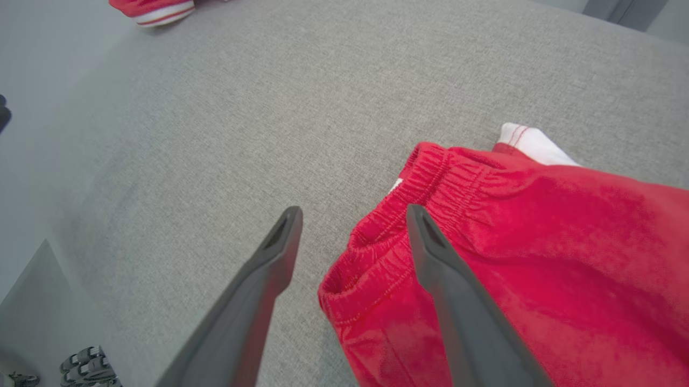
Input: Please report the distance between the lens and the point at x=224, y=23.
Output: Roughly 31.1 centimetres
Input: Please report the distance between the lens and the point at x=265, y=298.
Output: Roughly 7.4 centimetres
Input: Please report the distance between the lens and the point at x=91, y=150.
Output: Roughly 28.0 centimetres
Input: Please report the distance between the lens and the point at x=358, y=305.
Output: Roughly 14.2 centimetres
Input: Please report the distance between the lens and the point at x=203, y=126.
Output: Roughly 24.6 centimetres
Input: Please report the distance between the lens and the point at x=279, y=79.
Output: Roughly 24.7 centimetres
